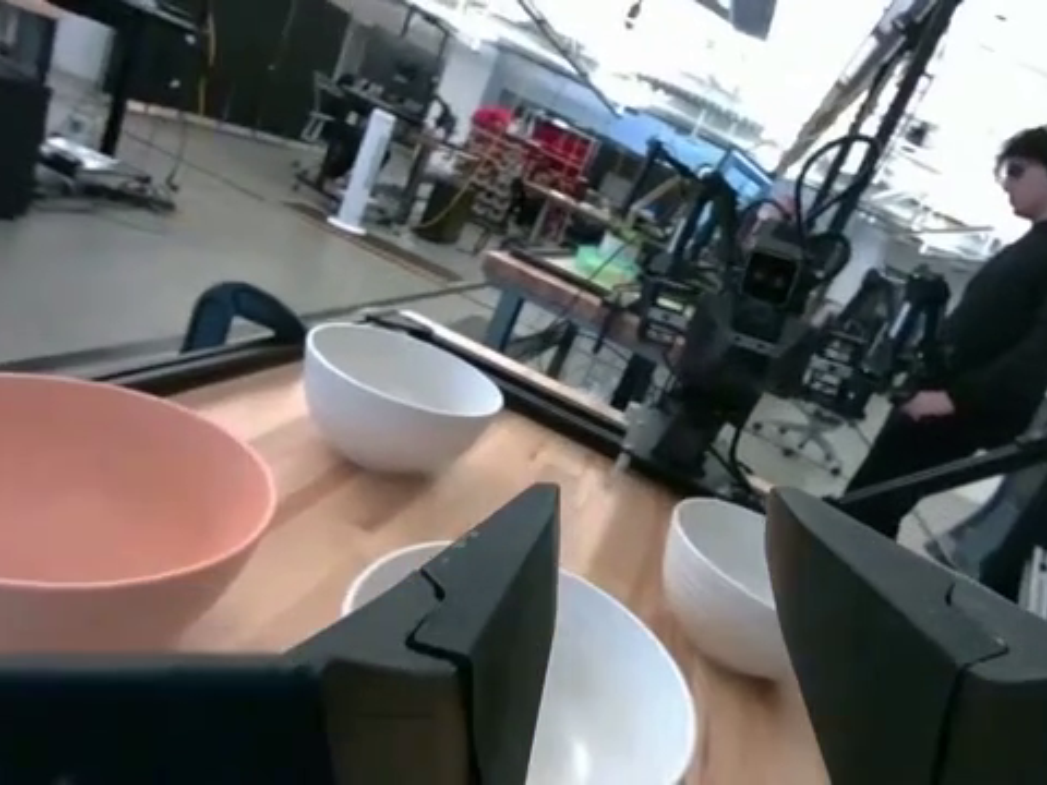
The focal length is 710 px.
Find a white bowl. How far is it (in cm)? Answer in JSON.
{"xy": [404, 404], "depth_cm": 47.0}
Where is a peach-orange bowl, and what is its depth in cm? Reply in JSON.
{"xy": [94, 502], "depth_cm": 33.5}
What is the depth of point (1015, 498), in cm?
74.3
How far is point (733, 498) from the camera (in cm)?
76.2
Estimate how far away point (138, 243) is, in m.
3.338
